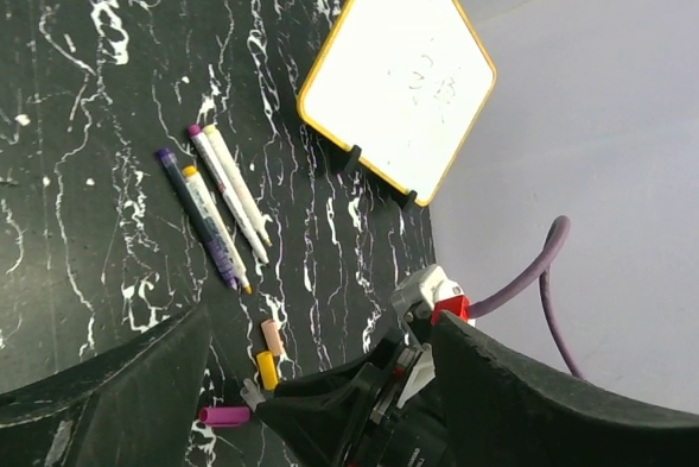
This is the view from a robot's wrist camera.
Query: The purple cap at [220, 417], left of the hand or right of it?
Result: left
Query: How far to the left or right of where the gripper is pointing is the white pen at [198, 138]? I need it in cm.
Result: left by 9.6 centimetres
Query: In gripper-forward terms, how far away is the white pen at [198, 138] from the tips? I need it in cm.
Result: 22.1 centimetres
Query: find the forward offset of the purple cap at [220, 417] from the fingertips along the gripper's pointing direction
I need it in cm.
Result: 4.9 centimetres
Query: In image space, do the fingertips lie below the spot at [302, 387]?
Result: no
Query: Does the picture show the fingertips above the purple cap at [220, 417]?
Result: yes
